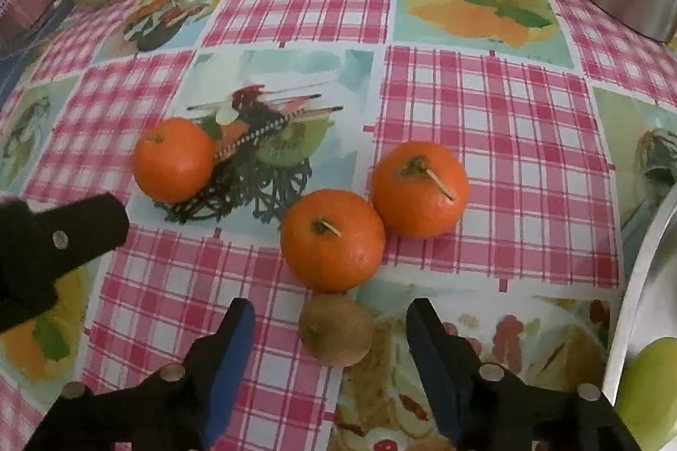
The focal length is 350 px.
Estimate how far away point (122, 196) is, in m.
0.169
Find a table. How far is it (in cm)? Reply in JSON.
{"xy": [488, 123], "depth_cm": 15.1}
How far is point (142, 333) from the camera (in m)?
0.138
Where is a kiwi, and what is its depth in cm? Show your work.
Pixel: (336, 330)
Edge pixels: (298, 323), (372, 336)
Apparent size = sqrt((372 - 298)^2 + (336 - 323)^2) = 75 px
Physical size: about 2.5 cm
Distance = focal length * physical size / apparent size = 350 * 2.5 / 75 = 11.7 cm
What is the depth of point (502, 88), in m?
0.158
